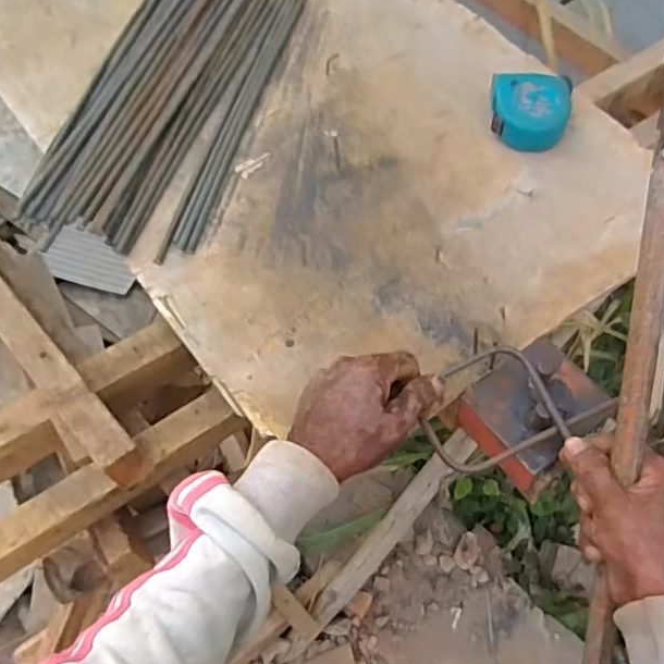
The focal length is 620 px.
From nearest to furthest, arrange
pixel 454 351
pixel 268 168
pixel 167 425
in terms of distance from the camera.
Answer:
pixel 454 351, pixel 167 425, pixel 268 168

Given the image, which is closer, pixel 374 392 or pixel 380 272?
pixel 374 392

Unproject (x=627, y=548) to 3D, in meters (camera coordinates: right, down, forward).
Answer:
(0.198, 0.144, 0.384)

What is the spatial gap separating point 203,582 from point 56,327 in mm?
478

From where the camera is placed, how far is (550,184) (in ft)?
2.060

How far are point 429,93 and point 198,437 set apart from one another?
0.451 meters

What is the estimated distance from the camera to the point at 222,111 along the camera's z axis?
2.348 ft

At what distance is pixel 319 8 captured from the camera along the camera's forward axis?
2.643 feet

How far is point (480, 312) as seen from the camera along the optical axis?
56.2cm

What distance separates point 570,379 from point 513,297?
0.317 ft

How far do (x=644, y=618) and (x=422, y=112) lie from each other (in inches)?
21.60

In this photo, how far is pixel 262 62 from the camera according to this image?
0.752 meters

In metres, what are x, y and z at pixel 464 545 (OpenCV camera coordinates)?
(0.314, 0.504, 1.390)

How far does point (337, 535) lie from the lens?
1389mm

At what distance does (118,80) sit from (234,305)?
0.313m

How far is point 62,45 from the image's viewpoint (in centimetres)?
80.3

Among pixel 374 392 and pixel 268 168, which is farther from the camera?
pixel 268 168

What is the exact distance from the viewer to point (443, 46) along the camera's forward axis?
2.469 ft

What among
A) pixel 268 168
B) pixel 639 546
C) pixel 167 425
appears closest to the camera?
pixel 639 546

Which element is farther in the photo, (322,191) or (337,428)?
(322,191)

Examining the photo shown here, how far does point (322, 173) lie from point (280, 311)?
16.8 centimetres

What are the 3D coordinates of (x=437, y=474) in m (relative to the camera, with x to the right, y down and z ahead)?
(0.215, 0.287, 1.205)

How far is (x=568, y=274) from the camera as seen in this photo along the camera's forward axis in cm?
57.1
